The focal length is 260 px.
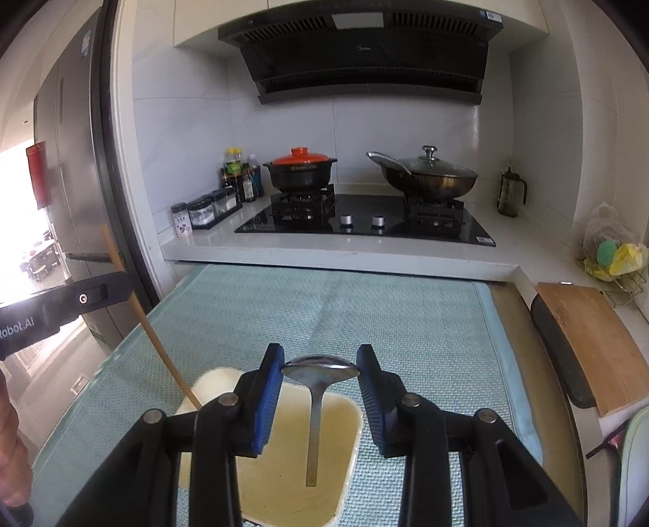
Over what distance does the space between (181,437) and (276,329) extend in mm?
408

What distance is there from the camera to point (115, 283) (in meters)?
0.116

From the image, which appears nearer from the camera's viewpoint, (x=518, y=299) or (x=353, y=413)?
(x=353, y=413)

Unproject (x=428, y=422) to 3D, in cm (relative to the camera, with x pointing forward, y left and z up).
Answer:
(6.4, -3.2, -4.8)

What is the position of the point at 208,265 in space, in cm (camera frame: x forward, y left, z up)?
(69.4, 33.4, -0.2)

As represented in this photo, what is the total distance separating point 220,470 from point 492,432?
80 mm

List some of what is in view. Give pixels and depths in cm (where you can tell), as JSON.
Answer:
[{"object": "spoon", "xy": [319, 373], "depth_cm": 10.6}, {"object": "board", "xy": [593, 340]}, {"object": "hob", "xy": [365, 219], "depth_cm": 75.6}, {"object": "cream bin", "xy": [348, 466], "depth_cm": 14.5}, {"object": "teal mat", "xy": [407, 327], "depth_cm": 44.3}]

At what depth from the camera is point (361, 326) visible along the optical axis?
45.1 cm

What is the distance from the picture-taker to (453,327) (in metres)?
0.428

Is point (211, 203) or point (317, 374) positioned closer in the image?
point (317, 374)

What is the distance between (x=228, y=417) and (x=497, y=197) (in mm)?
1209

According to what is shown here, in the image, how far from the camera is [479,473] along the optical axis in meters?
0.044

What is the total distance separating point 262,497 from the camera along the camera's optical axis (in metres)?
0.195

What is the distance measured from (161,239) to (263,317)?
1.665 ft

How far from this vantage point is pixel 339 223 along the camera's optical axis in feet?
2.432

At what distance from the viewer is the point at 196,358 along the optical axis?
39.3 cm

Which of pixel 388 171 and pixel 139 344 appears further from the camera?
pixel 388 171

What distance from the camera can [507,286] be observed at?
519 mm
